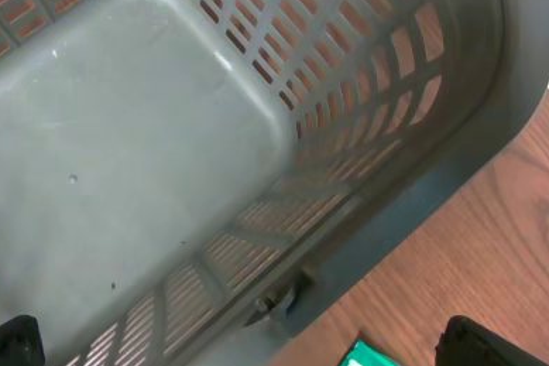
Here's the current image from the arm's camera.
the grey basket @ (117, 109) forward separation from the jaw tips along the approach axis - 33.1 cm
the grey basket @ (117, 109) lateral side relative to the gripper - left
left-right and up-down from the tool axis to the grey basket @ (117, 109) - left: 11.0 cm, down: 5.5 cm
